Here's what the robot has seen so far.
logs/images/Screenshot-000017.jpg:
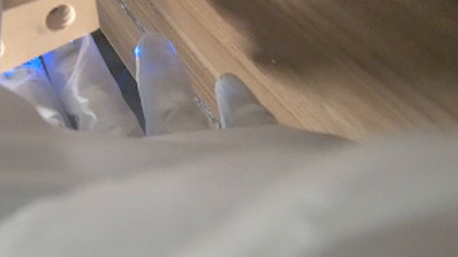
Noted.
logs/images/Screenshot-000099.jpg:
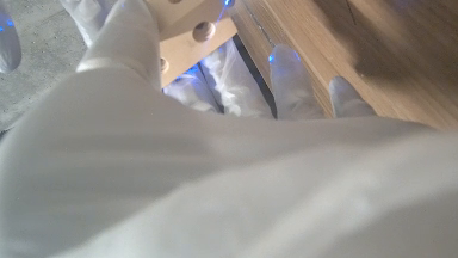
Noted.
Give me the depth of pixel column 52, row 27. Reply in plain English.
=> Pixel column 52, row 27 is at a depth of 72.0cm.
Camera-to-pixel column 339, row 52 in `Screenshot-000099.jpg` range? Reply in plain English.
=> Relative to the camera, pixel column 339, row 52 in `Screenshot-000099.jpg` sits at a depth of 21.1cm.
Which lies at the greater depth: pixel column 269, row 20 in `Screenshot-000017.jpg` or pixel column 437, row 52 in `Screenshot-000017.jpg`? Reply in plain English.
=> Of pixel column 269, row 20 in `Screenshot-000017.jpg` and pixel column 437, row 52 in `Screenshot-000017.jpg`, the one sitting further away is pixel column 269, row 20 in `Screenshot-000017.jpg`.
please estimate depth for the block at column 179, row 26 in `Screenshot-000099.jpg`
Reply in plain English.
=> The distance between the camera and the block at column 179, row 26 in `Screenshot-000099.jpg` comes out to 12.6cm.
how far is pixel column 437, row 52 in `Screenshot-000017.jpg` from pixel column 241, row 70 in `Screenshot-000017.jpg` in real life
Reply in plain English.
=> A straight line from pixel column 241, row 70 in `Screenshot-000017.jpg` to pixel column 437, row 52 in `Screenshot-000017.jpg` would be 12.9cm long.
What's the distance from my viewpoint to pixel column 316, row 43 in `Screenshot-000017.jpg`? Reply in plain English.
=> The distance between the camera and pixel column 316, row 43 in `Screenshot-000017.jpg` comes out to 16.9cm.
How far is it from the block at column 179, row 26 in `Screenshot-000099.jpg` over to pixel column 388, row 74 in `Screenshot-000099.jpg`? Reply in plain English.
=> As the crow flies, the block at column 179, row 26 in `Screenshot-000099.jpg` to pixel column 388, row 74 in `Screenshot-000099.jpg` is 13.2cm.
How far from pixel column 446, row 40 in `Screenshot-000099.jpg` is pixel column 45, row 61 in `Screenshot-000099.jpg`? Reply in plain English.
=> A straight line from pixel column 45, row 61 in `Screenshot-000099.jpg` to pixel column 446, row 40 in `Screenshot-000099.jpg` would be 92.6cm long.
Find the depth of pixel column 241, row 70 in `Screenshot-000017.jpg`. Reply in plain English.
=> By my estimate, pixel column 241, row 70 in `Screenshot-000017.jpg` is 24.6cm from the camera.
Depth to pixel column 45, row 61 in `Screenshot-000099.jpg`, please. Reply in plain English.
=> The distance from the camera to pixel column 45, row 61 in `Screenshot-000099.jpg` is 78.6cm.
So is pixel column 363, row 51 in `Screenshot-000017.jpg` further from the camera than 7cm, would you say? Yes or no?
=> Yes
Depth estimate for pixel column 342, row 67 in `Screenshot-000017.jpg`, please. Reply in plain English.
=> Looking through the camera, pixel column 342, row 67 in `Screenshot-000017.jpg` is about 16.5cm away.
